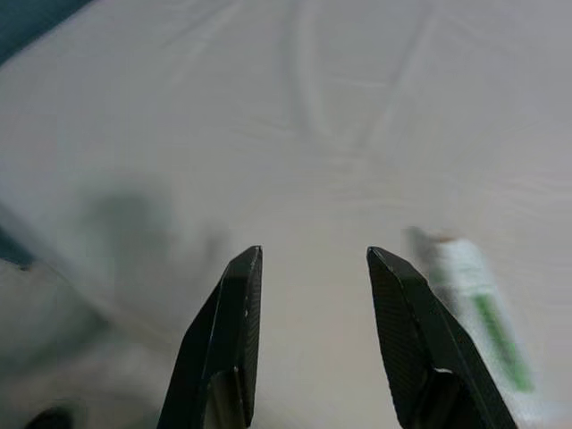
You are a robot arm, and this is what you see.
camera-to-spot at pixel [88, 202] distance: 13.3 in
depth offset the spot at pixel [313, 121] relative to the tube @ [474, 312]: 4.8 in
distance from camera to the spot at pixel [147, 254]: 12.5 in
nearest to cam (the spot at pixel [181, 27]|the spot at pixel [381, 216]): The spot at pixel [381, 216]
the spot at pixel [209, 254] depth from viewpoint: 12.5 in
